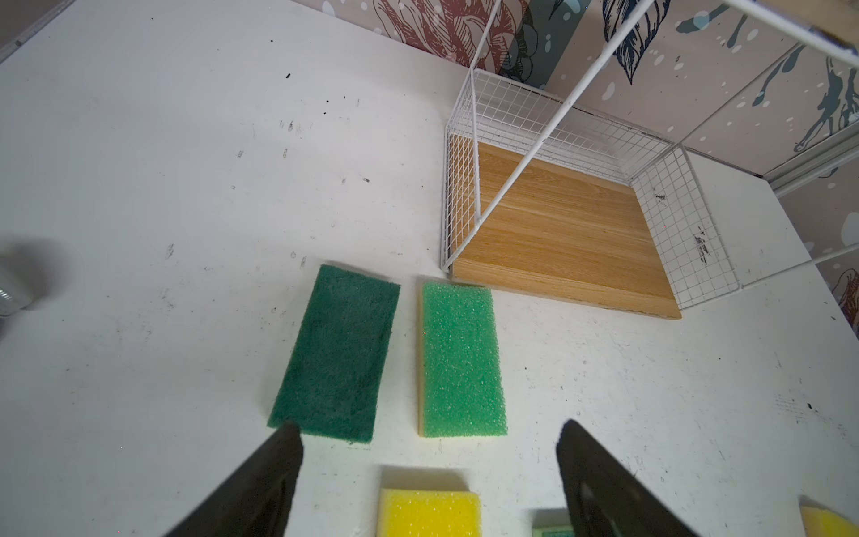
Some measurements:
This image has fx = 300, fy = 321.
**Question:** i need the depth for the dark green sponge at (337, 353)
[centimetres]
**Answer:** 22.3 centimetres

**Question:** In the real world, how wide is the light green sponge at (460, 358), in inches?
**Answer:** 2.8 inches

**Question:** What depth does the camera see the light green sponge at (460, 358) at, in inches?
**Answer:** 9.9 inches

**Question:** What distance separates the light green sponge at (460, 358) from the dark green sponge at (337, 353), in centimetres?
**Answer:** 9.8 centimetres

